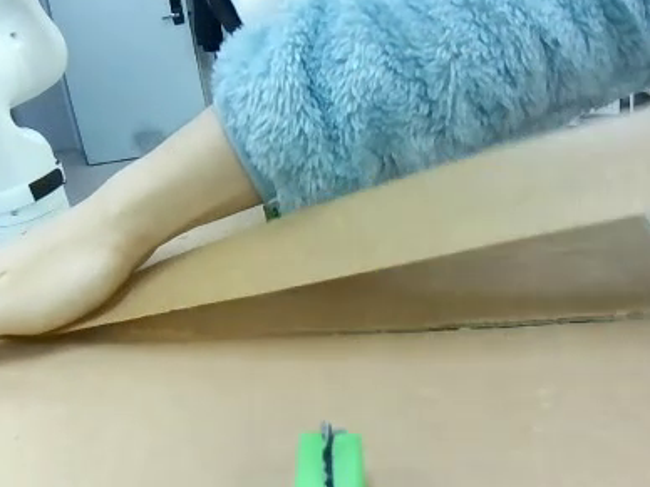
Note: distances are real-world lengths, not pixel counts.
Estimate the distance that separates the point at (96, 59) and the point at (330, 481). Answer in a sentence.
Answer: A straight line from the point at (96, 59) to the point at (330, 481) would be 4.17 m long.
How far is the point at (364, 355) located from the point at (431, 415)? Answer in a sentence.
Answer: The point at (431, 415) lies at a distance from the point at (364, 355) of about 0.04 m.
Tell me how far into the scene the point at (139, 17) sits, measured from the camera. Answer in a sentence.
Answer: The point at (139, 17) appears at a camera distance of 3.63 m.
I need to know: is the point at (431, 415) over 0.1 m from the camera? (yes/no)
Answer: Yes
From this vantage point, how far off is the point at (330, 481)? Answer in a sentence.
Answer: Along the camera's viewing axis, the point at (330, 481) is 0.13 m out.
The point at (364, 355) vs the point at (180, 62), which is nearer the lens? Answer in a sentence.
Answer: Of the point at (364, 355) and the point at (180, 62), the one in front from the camera's view is the point at (364, 355).
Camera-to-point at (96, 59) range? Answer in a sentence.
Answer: From the look of it, the point at (96, 59) is 3.77 m from the camera.
